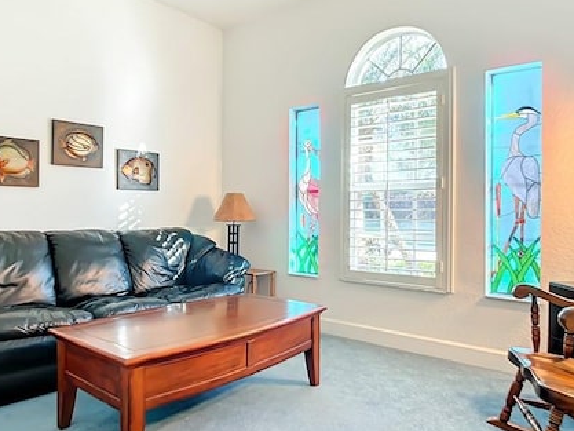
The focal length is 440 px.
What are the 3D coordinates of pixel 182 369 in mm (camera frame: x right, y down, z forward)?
(-473, 696, 2009)

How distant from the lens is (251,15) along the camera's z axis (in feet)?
15.2

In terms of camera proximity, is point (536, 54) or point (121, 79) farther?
point (121, 79)

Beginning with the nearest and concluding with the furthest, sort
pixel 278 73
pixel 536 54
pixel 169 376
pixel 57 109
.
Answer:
pixel 169 376 < pixel 536 54 < pixel 57 109 < pixel 278 73

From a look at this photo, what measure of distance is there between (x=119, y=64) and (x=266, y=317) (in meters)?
2.97

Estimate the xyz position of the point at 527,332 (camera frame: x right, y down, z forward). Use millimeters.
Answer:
(1662, 805, 3043)

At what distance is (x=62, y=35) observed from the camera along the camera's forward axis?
12.2 feet

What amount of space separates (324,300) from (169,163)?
6.96 ft

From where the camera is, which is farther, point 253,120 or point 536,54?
point 253,120

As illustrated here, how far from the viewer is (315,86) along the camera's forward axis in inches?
166

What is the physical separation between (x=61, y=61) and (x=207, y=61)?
1.64 meters

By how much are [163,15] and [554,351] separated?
443 centimetres

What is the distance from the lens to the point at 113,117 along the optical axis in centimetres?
411

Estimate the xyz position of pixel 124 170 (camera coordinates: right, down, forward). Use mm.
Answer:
(-1551, -437, 4197)

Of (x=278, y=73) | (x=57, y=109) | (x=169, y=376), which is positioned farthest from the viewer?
(x=278, y=73)

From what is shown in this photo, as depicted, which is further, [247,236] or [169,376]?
[247,236]

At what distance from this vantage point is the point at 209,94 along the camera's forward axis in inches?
196

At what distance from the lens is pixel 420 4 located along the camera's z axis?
3.54 meters

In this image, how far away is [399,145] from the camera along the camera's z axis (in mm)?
3682

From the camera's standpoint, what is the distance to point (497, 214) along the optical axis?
10.7 feet

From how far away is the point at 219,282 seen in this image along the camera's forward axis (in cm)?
382

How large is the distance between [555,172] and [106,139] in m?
3.67

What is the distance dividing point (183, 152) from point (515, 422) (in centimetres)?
377
